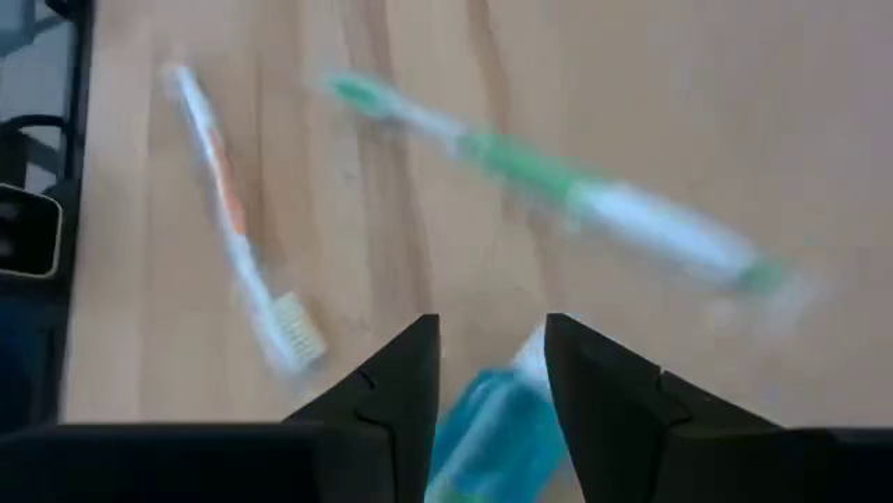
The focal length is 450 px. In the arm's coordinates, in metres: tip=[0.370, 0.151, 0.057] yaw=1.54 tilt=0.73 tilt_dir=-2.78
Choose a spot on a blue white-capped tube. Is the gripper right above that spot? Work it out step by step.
Blue white-capped tube: pixel (497, 418)
Where the gripper would land: (526, 350)
Offset right in the picture ≈ -0.009 m
Offset up in the picture ≈ -0.022 m
Picture right, in the arm's axes = (cos(yaw), sin(yaw)) = (cos(1.54), sin(1.54)) = (0.031, 1.000)
Picture up, in the arm's axes = (-sin(yaw), cos(yaw)) = (-1.000, 0.031)
Move = offset right · picture right + offset up · picture up = -0.009 · (0.031, 1.000) + (-0.022) · (-1.000, 0.031) = (0.022, -0.010) m
New position = tip + move = (0.370, 0.151) + (0.022, -0.010) = (0.392, 0.141) m
Length of the move = √(0.022² + (-0.010)²) = 0.024 m
Lined up (within 0.02 m)? 0.024 ≥ 0.02, so no
